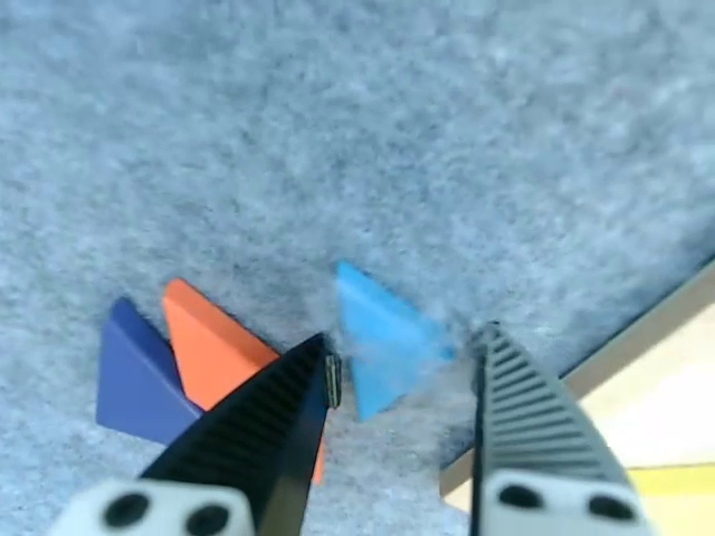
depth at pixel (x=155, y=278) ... 124 millimeters
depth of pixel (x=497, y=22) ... 81 millimeters
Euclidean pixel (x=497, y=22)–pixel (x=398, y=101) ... 20 millimeters
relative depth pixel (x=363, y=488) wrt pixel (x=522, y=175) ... 71 millimeters
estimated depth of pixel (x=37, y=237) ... 121 millimeters
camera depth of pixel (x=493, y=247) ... 106 millimeters
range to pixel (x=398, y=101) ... 90 millimeters
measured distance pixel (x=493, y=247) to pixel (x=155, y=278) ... 80 millimeters
